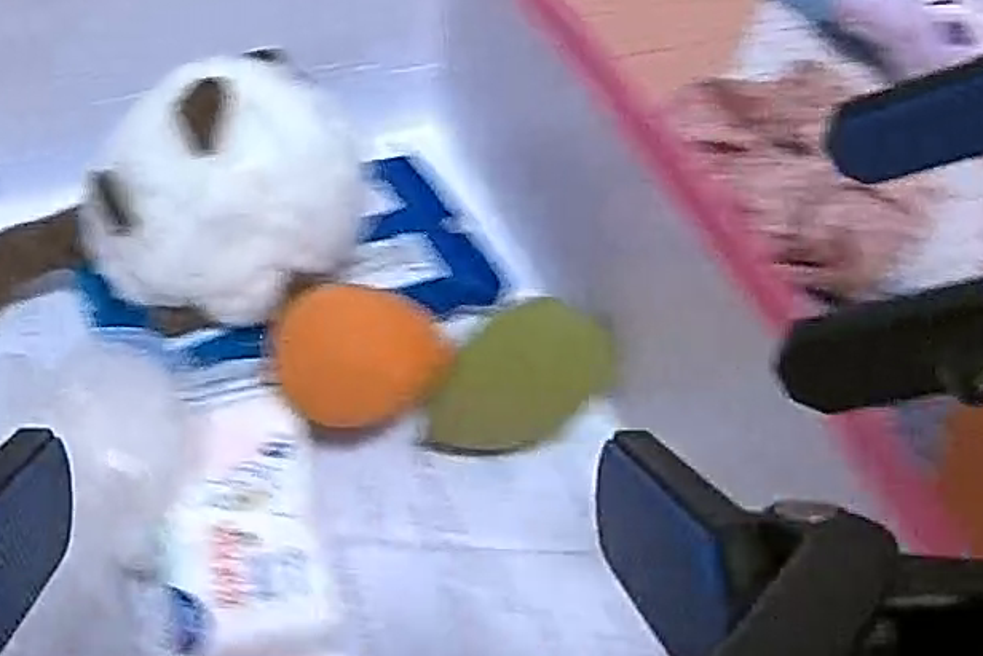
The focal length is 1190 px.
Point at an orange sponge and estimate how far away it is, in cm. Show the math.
Position in the image: (356, 351)
Endpoints: (287, 397), (420, 308)
Apparent span = sqrt((420 - 287)**2 + (397 - 308)**2) = 160 px
Real span ~ 4.5 cm
Distance = focal length * real span / apparent span = 1190 * 4.5 / 160 = 33.5 cm
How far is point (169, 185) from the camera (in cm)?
31.6
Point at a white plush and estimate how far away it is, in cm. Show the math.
Position in the image: (259, 208)
Endpoints: (105, 278), (339, 111)
Apparent span = sqrt((339 - 105)**2 + (278 - 111)**2) = 287 px
Real span ~ 8.0 cm
Distance = focal length * real span / apparent span = 1190 * 8.0 / 287 = 33.2 cm
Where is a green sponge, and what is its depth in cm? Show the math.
Position in the image: (543, 359)
Endpoints: (451, 451), (585, 317)
Apparent span = sqrt((585 - 451)**2 + (451 - 317)**2) = 190 px
Real span ~ 5.4 cm
Distance = focal length * real span / apparent span = 1190 * 5.4 / 190 = 33.8 cm
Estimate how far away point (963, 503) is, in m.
0.32
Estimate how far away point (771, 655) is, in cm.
7.6
